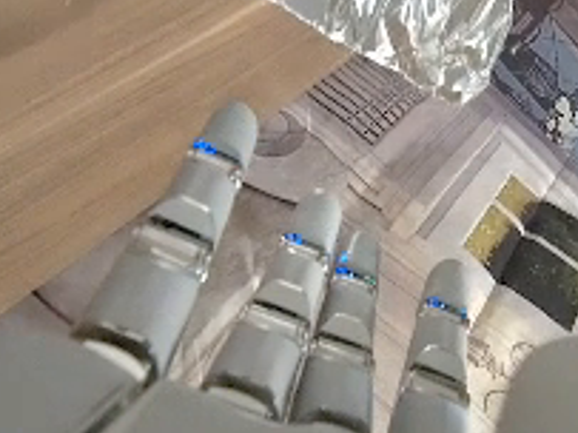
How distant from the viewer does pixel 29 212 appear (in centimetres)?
36.6

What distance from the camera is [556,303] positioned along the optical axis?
534mm

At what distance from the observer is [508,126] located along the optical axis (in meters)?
0.699

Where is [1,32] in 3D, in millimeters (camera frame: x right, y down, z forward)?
(-101, -59, 252)

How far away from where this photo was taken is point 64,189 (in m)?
0.377

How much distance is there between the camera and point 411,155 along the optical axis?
0.610 metres

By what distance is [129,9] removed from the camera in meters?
0.302

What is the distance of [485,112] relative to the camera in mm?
696

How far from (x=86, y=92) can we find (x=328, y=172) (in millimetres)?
275

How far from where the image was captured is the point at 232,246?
0.499 m

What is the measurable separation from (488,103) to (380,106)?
0.154 meters

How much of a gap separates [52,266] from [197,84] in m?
0.148

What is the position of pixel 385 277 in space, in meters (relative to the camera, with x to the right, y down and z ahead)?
(0.081, 0.047, 0.507)

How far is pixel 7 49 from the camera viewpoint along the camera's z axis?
26.1 centimetres

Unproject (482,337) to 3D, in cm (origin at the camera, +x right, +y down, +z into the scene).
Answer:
(15.9, 9.1, 49.1)

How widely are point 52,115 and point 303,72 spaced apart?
285 mm
